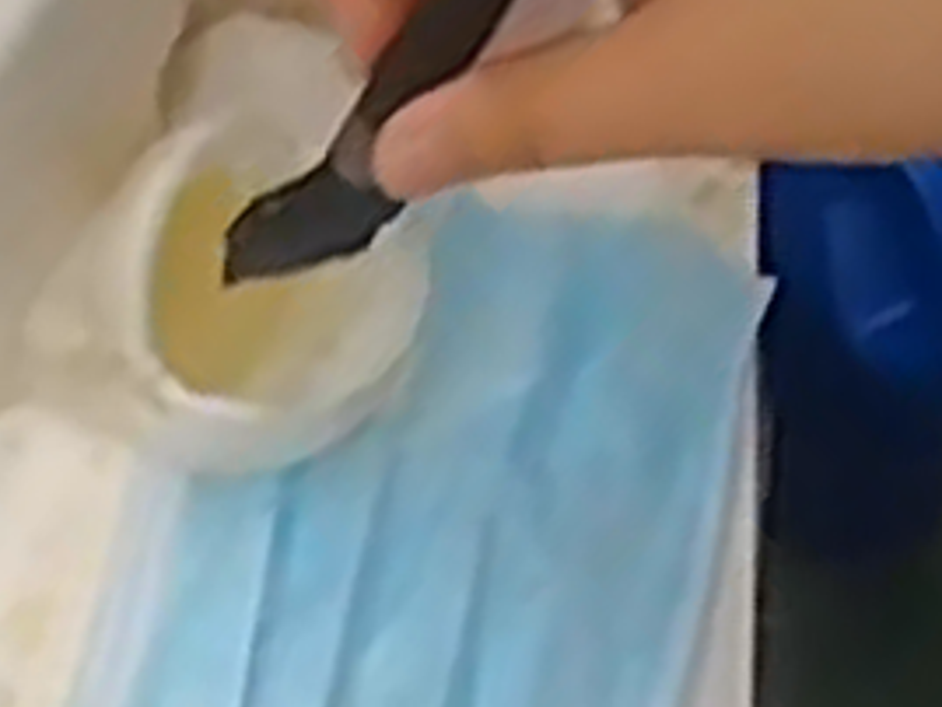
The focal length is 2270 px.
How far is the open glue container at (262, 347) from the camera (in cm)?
47.7
